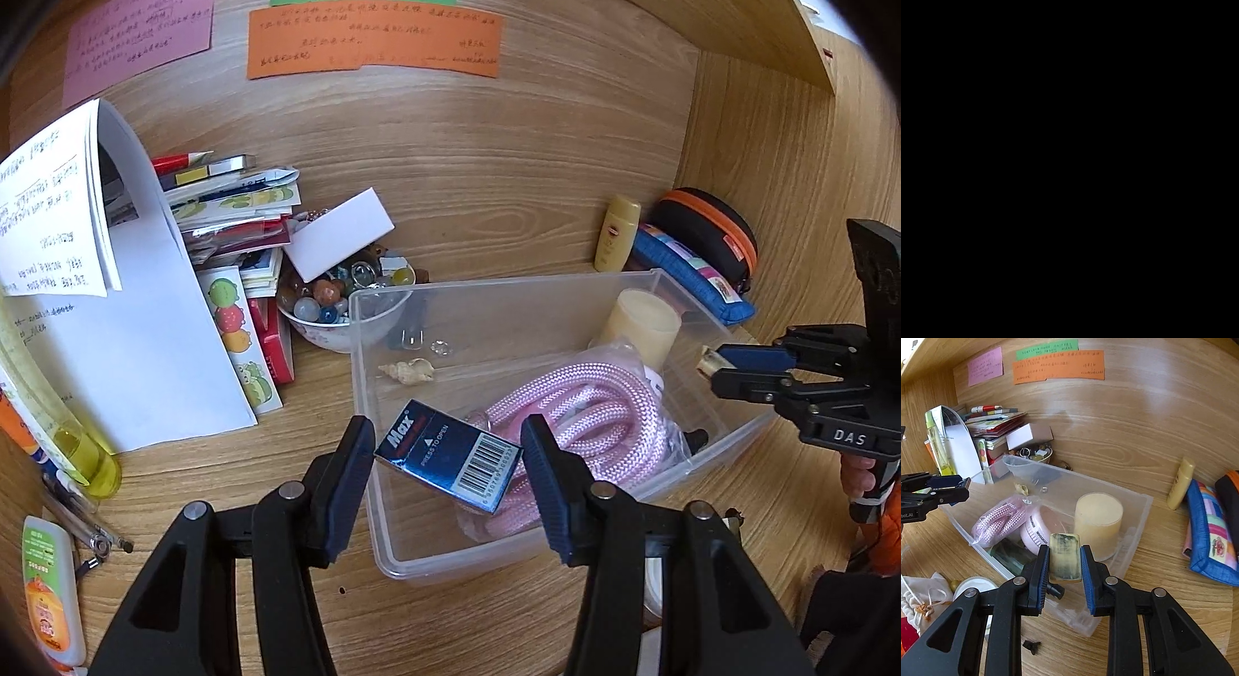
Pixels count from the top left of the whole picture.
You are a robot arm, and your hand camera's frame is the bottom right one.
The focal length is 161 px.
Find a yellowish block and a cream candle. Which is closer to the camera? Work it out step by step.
Yellowish block: pixel (1065, 557), depth ~ 11.3 cm
Cream candle: pixel (1098, 524), depth ~ 15.8 cm
Depths: 11.3 < 15.8
Closer to the camera: yellowish block
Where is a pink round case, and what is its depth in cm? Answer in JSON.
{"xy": [1040, 535], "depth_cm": 16.3}
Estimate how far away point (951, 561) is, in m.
0.201
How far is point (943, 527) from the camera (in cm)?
25.3
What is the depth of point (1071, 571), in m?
0.108
